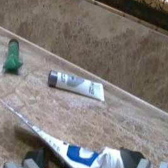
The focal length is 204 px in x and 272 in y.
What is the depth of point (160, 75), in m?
0.457
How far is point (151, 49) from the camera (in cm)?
45.5
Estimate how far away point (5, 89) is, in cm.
32.5
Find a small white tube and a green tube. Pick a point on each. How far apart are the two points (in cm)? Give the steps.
Small white tube: pixel (75, 85), depth ~ 38.9 cm
Green tube: pixel (13, 57), depth ~ 37.8 cm
Difference across the image ~ 12.3 cm
Depth difference = 38.9 - 37.8 = 1.1 cm
Distance = sqrt(difference across the image**2 + depth difference**2) = sqrt(12.3**2 + 1.1**2) = 12.3 cm
